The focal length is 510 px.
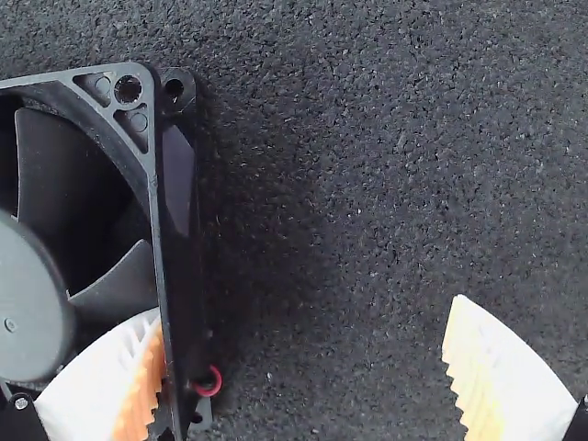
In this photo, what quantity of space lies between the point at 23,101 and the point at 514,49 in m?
0.106

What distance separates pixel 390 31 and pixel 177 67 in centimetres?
4.6

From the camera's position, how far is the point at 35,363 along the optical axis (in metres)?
0.092

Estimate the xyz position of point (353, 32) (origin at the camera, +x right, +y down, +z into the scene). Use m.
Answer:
(0.011, -0.042, 0.100)

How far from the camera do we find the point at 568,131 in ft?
0.336

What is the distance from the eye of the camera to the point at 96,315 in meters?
0.097

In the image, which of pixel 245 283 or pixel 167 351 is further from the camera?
pixel 245 283

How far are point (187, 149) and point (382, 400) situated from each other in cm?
7.9

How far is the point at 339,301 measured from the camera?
118mm

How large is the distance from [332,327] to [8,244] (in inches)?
3.03

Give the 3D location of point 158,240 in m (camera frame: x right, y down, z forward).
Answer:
(-0.024, 0.002, 0.084)

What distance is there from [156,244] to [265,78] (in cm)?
4.4

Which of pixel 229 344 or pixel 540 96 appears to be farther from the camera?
pixel 229 344

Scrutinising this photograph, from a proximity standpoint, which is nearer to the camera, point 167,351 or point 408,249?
point 167,351

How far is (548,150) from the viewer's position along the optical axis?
0.104 metres

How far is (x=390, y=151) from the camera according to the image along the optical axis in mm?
107

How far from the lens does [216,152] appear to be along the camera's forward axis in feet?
0.359

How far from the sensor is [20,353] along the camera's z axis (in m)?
0.091

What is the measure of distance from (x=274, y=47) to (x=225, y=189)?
0.110 feet

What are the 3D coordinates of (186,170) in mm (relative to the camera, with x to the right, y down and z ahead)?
(-23, -12, 99)

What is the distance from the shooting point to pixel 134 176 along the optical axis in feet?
0.278
